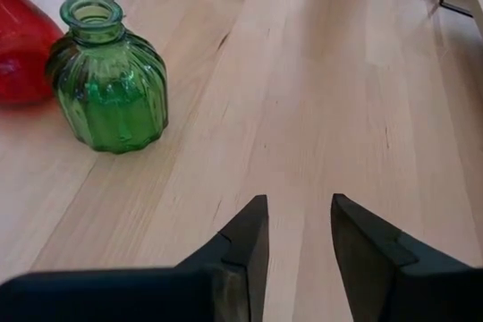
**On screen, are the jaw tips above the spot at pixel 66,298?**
yes

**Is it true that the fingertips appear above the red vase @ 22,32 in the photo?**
no

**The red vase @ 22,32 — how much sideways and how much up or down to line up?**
left 15.7 cm; up 6.7 cm

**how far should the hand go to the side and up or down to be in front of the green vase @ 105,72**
left 9.8 cm; up 4.6 cm

